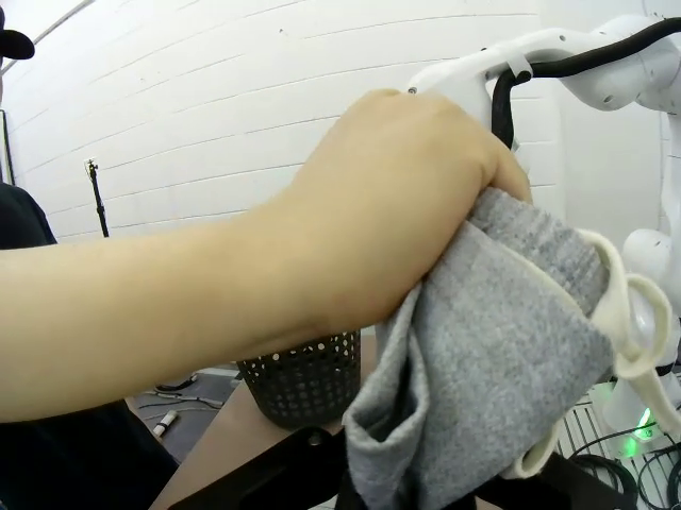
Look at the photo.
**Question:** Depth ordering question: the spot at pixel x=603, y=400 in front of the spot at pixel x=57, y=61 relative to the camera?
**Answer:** Yes

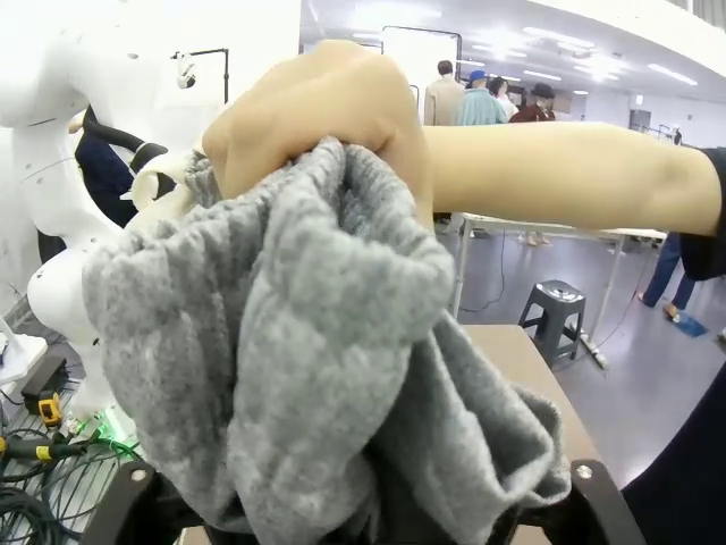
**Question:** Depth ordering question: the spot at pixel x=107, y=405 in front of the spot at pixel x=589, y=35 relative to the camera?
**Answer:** Yes

